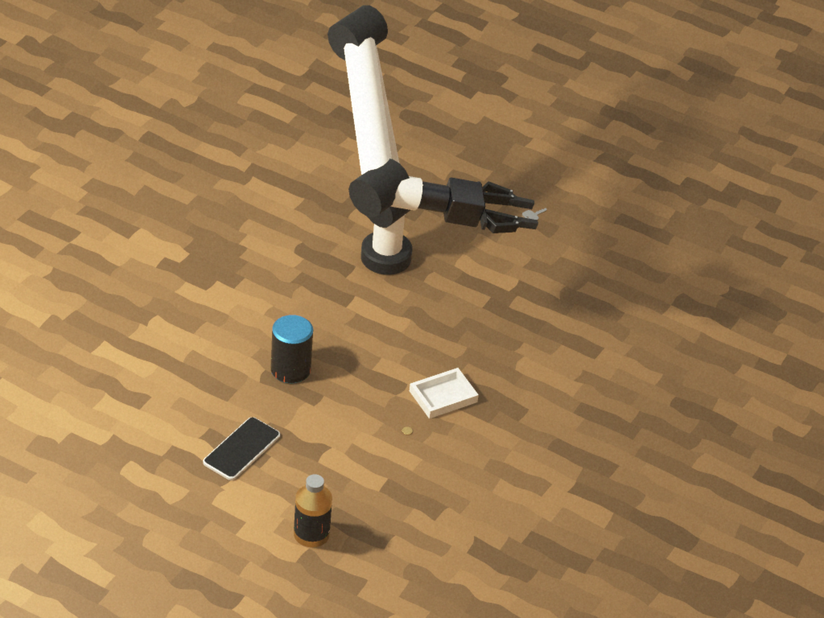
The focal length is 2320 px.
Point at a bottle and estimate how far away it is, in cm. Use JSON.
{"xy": [312, 512], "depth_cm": 390.3}
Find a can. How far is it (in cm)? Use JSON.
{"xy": [291, 348], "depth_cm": 417.8}
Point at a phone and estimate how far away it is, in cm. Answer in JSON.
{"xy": [241, 448], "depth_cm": 410.7}
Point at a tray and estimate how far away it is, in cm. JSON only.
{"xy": [443, 393], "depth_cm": 425.1}
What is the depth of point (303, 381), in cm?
425.1
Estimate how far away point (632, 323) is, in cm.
442.6
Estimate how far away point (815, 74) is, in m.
5.04
